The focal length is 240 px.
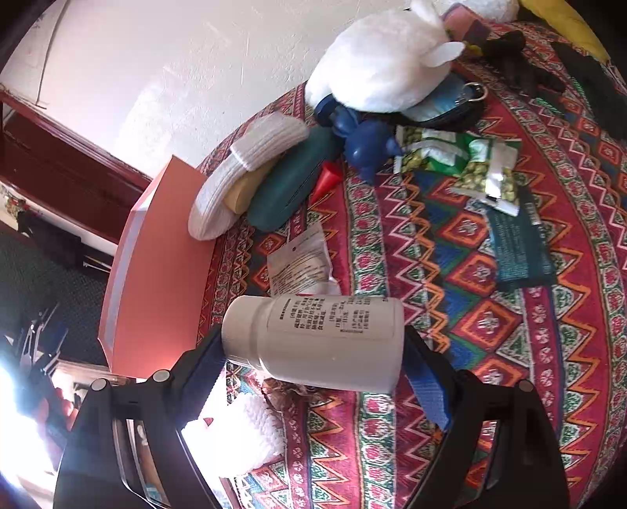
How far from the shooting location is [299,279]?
0.236 m

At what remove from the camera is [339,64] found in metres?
0.167

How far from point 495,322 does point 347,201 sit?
178mm

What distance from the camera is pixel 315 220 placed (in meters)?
0.256

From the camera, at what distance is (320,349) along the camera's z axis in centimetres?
8.7

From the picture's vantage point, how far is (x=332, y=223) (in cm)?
24.1

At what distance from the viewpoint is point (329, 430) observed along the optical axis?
159 mm

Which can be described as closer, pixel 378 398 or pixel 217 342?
pixel 217 342

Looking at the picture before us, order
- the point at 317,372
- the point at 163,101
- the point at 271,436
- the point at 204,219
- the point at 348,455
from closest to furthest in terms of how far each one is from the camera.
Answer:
the point at 317,372, the point at 348,455, the point at 271,436, the point at 204,219, the point at 163,101

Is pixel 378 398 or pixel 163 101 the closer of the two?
pixel 378 398

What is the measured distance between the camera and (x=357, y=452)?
0.138 m

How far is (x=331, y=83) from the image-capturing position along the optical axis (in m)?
0.190

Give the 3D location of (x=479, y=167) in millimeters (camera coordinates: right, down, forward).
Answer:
(138, -75, 151)

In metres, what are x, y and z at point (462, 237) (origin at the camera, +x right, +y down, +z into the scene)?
(0.117, -0.017, 0.160)

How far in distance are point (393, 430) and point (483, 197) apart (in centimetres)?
18.7

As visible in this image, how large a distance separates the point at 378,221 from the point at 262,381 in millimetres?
188

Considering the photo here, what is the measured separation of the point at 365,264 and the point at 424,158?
112mm
